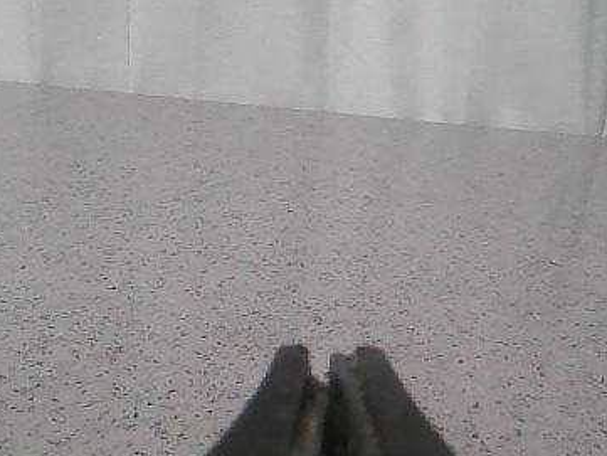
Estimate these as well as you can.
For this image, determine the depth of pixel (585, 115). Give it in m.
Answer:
Approx. 0.752 m.
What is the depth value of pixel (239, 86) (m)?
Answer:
Approx. 0.761 m.
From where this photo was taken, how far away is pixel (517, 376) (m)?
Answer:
Approx. 0.327 m.
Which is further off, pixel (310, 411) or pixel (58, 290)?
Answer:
Pixel (58, 290).
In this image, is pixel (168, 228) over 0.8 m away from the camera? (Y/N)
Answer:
N.
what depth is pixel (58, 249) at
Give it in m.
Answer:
Approx. 0.417 m.
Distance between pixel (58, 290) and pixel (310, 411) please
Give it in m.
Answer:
Approx. 0.292 m.
